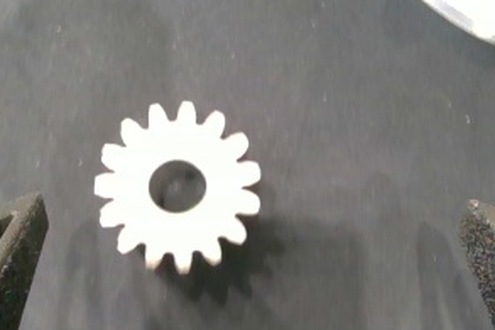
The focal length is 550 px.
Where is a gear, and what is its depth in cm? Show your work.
Pixel: (176, 232)
Opposite edges: (177, 110), (177, 271)
Size in the image = 271 - 110 = 161 px
Real size: about 4.1 cm
Distance from the camera = focal length * real size / size in the image = 550 * 4.1 / 161 = 14.0 cm
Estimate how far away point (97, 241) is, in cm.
16.5
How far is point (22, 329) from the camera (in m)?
0.164
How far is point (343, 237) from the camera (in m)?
0.164
